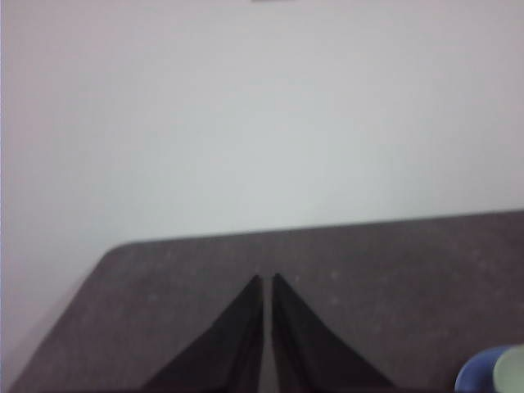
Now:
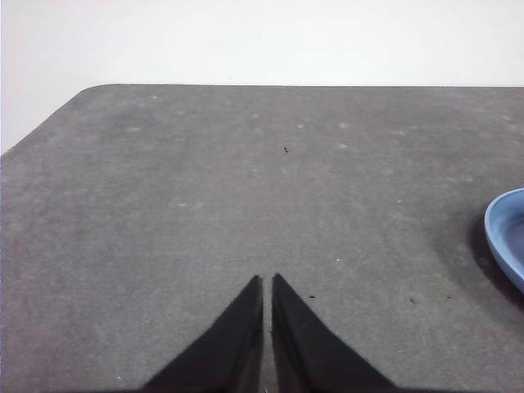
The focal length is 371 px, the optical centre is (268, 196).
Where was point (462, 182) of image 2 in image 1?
[439, 336]
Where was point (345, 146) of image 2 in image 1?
[337, 300]
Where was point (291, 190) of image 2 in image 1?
hidden
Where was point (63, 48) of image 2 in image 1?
[90, 219]
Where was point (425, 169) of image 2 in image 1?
[407, 322]
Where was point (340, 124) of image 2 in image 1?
[331, 273]
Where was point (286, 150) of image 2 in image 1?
hidden
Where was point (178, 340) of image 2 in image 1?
out of view
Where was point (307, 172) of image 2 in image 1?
hidden
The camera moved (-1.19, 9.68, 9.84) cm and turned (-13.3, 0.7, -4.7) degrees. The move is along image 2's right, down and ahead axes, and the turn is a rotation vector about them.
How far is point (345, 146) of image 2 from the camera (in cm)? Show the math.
Match in image 1: (337, 300)
Lens distortion: small
Corrected for the turn = (337, 300) rotated by (13.3, -0.7, 4.7) degrees = (325, 216)
Shift in y = 216 − 146 = 70 px
Pixels from centre = 216 − 196 = 20 px
Depth = (focal length × move down − pixels from centre × move ahead) ÷ shift = (371 × 9.68 − 20 × 9.84) ÷ 70 = (3591.28 − 196.8) ÷ 70 = 3394.48 ÷ 70 = 48.5 cm
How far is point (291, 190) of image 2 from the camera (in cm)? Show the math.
Match in image 1: hidden, so can't triangulate
Depth by eye ≈ 39.4 cm
